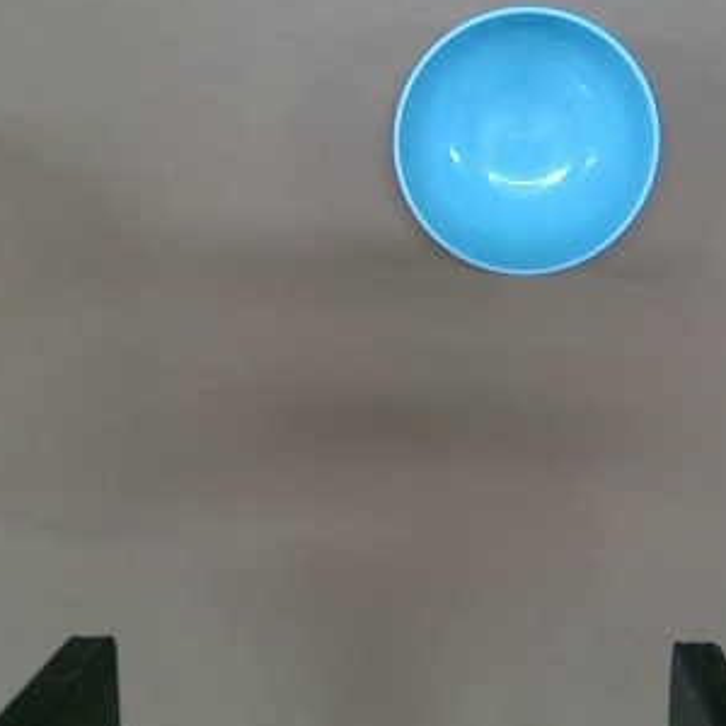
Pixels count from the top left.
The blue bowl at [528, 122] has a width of 14cm.
